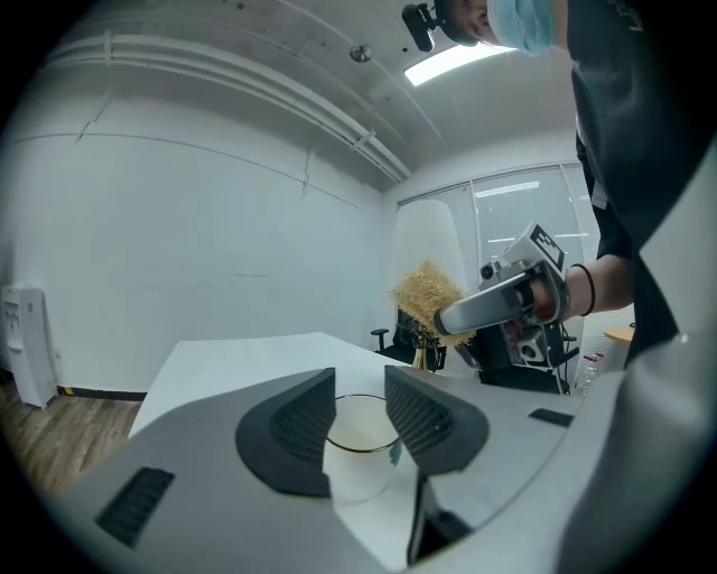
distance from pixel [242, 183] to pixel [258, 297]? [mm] Straight line: 1023 millimeters.
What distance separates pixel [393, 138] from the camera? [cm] Its depth is about 211.9 centimeters.
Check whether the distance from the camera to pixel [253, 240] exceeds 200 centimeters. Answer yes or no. No
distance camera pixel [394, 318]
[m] 2.195 meters from the camera.
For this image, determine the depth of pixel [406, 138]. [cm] It's roughly 208.2 centimeters from the lens.
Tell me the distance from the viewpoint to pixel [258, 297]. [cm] I'd estimate 132.6 centimeters.
